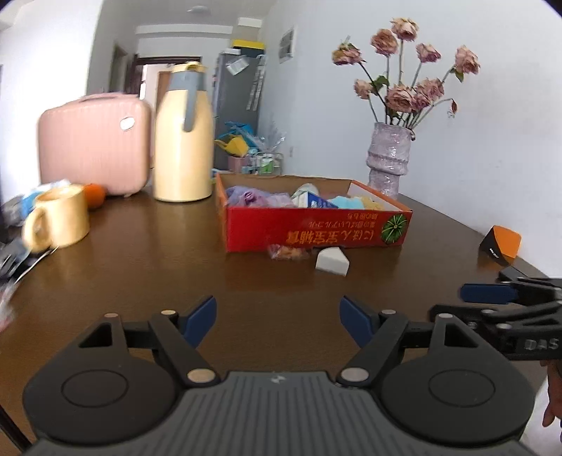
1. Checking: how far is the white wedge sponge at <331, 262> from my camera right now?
34.5 centimetres.
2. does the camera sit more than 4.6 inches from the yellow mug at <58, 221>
Yes.
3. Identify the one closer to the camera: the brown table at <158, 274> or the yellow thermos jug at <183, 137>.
The brown table.
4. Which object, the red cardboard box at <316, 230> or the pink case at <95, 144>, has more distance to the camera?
The pink case.
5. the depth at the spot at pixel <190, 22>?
304.4 centimetres.
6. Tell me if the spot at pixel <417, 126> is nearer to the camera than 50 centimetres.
No.
